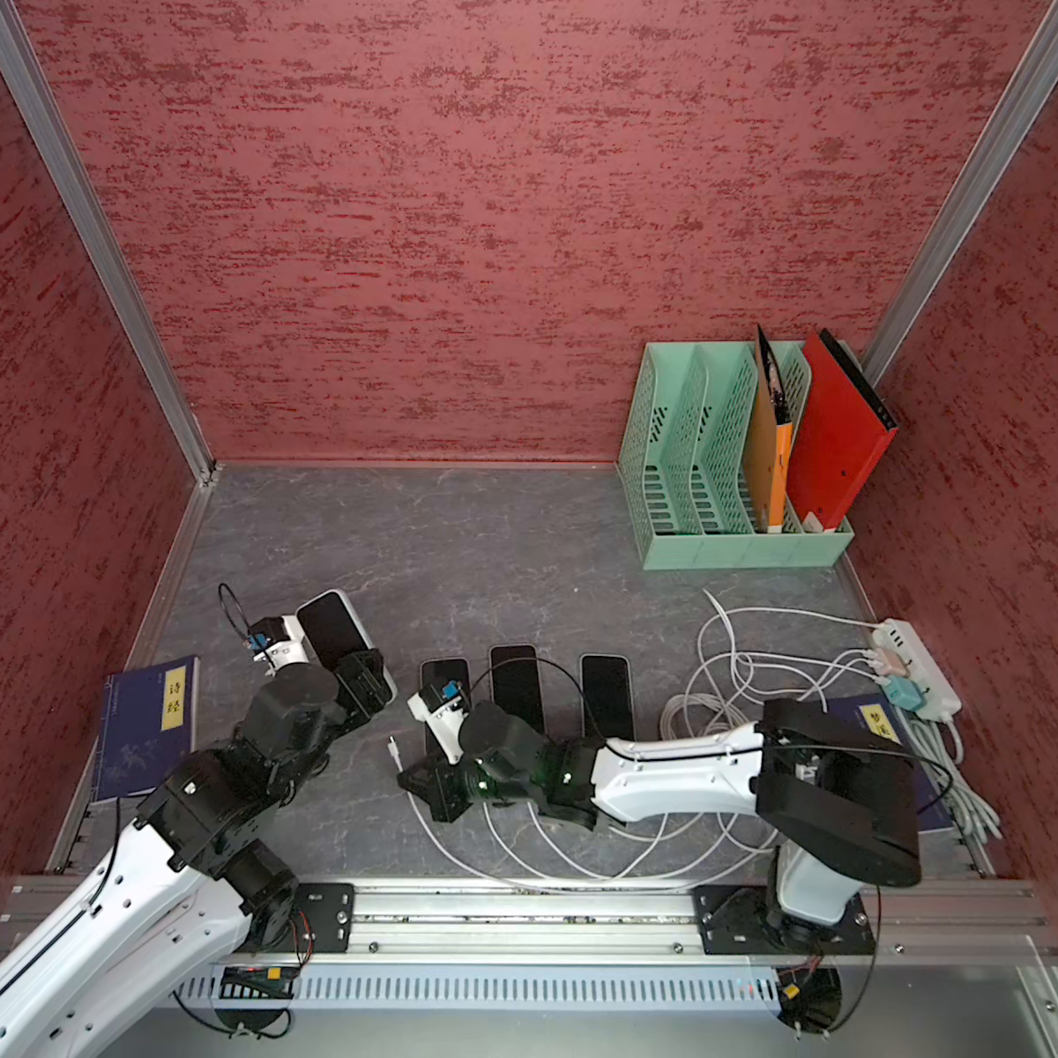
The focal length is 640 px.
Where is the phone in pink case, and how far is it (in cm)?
(514, 681), 92.2 cm
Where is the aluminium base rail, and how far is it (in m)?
(422, 942), 0.748 m
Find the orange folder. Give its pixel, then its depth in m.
(771, 461), 0.916 m
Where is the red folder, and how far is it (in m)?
(826, 472), 0.950 m
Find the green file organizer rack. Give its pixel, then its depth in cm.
(696, 489), 118.6 cm
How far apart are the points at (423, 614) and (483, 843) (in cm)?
35.3
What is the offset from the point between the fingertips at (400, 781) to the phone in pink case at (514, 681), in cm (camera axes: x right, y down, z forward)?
14.7, -9.1, 13.6
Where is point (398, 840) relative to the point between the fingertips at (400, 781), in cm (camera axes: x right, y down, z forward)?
-0.6, 8.7, 2.8
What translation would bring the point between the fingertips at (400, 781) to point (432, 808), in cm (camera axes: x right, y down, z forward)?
4.5, -0.4, -8.2
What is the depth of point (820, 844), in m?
0.461
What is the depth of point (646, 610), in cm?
104.0
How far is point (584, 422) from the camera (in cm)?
119.5
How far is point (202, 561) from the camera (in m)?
1.089
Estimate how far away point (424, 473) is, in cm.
122.7
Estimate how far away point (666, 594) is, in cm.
105.6
